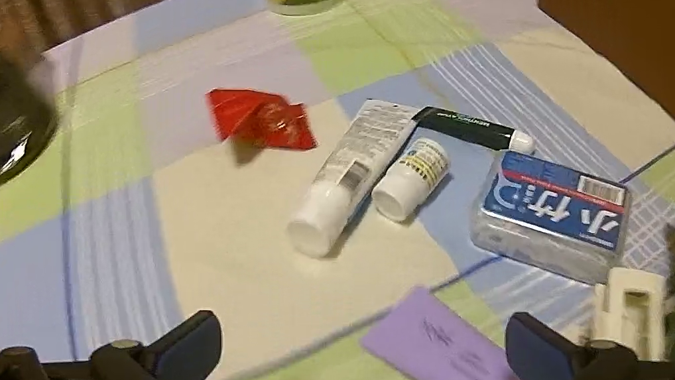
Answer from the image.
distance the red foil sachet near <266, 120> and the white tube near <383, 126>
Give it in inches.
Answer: About 3 inches
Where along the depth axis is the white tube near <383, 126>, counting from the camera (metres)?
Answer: About 0.32 metres
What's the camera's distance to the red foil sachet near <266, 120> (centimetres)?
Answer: About 32 centimetres
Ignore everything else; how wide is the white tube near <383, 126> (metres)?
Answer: About 0.03 metres
